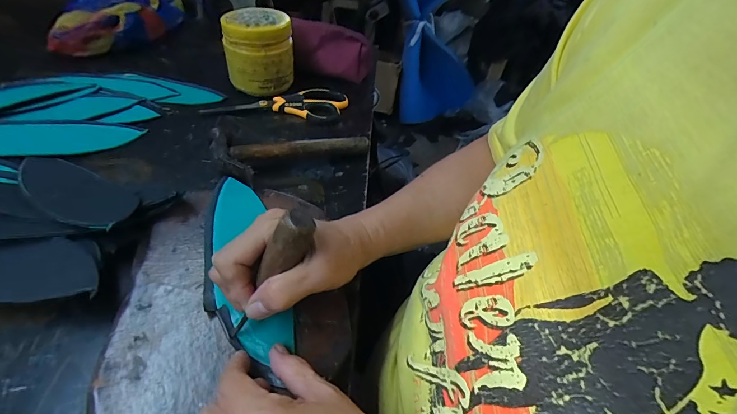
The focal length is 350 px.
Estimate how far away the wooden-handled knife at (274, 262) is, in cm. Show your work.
Opposite edges: (303, 209), (234, 337)
Physical size parallel to the image plane ≈ 10.0 cm
Size in pixels = √((303 − 234)² + (337 − 209)²) = 145 px
Distance from the camera = focal length × physical size ÷ size in pixels = 350 × 10.0 ÷ 145 = 24.1 cm
